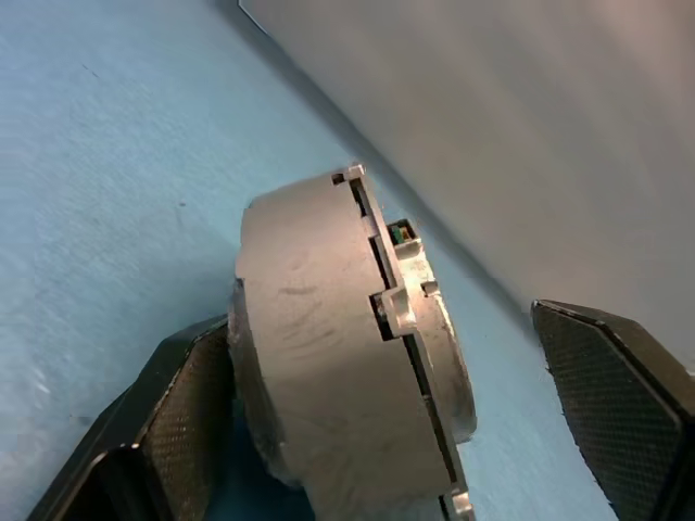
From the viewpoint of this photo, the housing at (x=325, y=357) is 0.075 m away.
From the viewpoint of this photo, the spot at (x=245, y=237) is 0.091 m away.
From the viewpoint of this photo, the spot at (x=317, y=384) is 0.073 m away.
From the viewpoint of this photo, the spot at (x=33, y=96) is 0.124 m away.
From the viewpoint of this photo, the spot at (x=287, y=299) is 0.080 m away.
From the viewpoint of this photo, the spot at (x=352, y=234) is 0.086 m away.
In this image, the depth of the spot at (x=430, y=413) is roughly 0.075 m.
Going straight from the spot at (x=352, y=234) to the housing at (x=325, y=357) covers 0.026 m.
